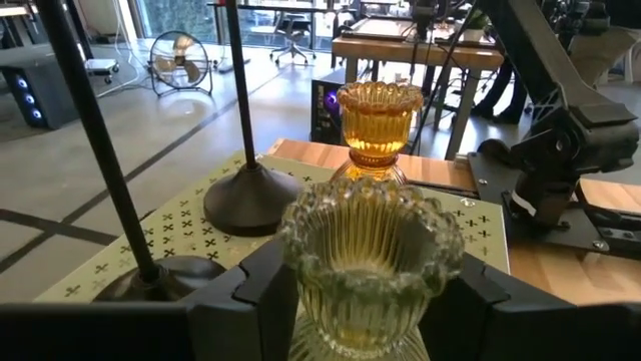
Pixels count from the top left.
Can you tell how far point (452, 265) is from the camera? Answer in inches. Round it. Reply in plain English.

Looking through the camera, point (452, 265) is about 3 inches away.

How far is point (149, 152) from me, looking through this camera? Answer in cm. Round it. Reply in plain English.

Point (149, 152) lies at roughly 236 centimeters from the camera.

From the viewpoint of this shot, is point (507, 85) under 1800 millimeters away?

Nope

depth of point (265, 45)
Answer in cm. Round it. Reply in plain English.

The camera is separated from point (265, 45) by 449 centimeters.

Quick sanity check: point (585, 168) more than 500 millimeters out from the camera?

Nope

